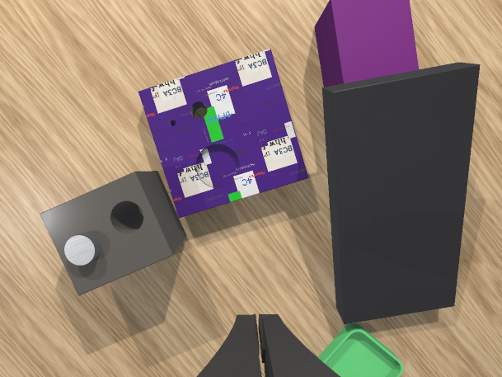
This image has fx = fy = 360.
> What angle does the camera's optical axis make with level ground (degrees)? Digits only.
86
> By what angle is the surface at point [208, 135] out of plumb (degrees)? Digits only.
90
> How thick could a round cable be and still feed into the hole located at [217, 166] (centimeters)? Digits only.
4
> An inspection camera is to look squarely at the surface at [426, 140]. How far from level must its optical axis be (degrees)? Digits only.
70
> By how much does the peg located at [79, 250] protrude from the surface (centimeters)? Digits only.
1
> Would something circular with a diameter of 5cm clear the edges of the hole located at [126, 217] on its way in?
No.
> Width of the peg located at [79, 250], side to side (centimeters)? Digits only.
2
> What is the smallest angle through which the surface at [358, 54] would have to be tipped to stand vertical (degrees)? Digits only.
90
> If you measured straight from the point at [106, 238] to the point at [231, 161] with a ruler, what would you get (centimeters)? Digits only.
12
